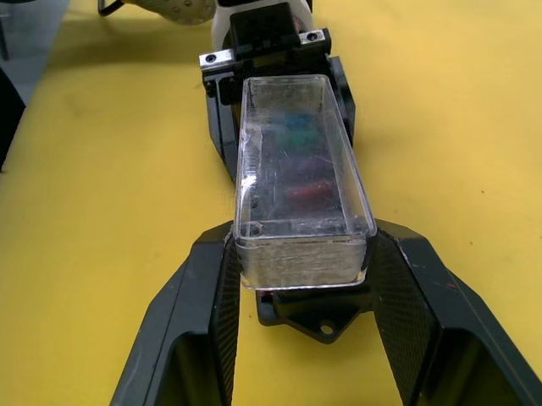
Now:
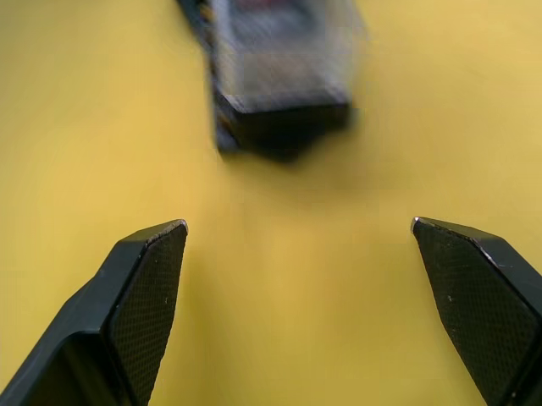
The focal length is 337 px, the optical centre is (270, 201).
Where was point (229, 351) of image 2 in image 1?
out of view
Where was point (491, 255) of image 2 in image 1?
on the gripper
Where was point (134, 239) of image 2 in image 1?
on the gripper
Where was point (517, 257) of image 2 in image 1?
on the gripper
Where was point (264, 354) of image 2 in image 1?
out of view
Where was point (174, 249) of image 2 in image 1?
on the gripper
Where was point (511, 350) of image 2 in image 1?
on the gripper
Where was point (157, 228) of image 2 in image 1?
on the gripper
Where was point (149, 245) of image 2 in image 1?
on the gripper
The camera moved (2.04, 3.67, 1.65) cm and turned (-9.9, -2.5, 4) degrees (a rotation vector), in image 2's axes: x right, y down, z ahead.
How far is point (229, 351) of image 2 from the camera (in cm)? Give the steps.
Same point in image 1: out of view, so can't triangulate
Depth ≈ 9.2 cm
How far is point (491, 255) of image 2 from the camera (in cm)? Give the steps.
Same point in image 1: it moves with the camera, so can't triangulate
Depth ≈ 7.0 cm
